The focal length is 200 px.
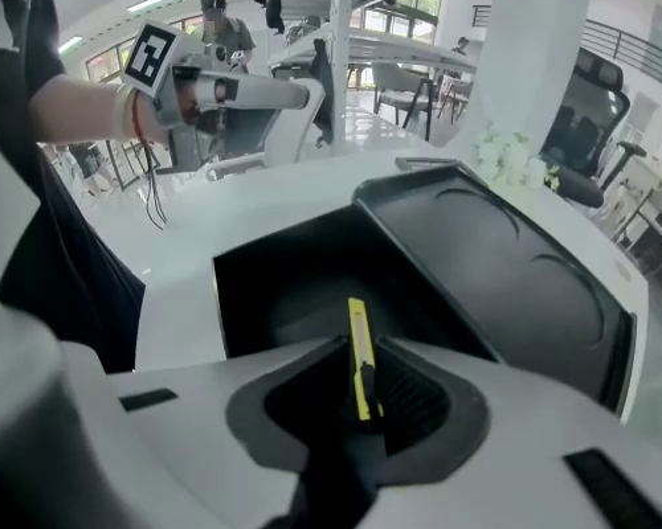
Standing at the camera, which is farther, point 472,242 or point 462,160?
point 462,160

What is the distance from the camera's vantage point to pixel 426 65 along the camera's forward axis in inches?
21.98

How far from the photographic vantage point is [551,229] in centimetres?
21.7

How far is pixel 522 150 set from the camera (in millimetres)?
243

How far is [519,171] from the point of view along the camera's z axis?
26.9 centimetres

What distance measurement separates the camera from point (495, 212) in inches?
5.47

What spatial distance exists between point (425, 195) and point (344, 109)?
400 millimetres

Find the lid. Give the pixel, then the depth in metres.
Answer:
(509, 254), 0.113 metres

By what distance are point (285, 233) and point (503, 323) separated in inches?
6.38

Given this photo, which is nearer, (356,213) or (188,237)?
(356,213)

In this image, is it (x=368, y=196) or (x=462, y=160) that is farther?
(x=462, y=160)

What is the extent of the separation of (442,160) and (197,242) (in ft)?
1.52

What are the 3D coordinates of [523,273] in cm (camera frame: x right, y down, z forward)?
(13.7, 1.1, 10.3)

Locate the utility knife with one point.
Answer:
(359, 343)

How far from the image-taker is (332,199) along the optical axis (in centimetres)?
28.0

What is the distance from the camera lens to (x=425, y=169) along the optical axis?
0.16m

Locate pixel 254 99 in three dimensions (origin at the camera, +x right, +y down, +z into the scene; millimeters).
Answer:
(-74, -140, 138)

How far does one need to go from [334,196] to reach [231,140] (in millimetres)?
156

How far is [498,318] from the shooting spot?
0.09 meters
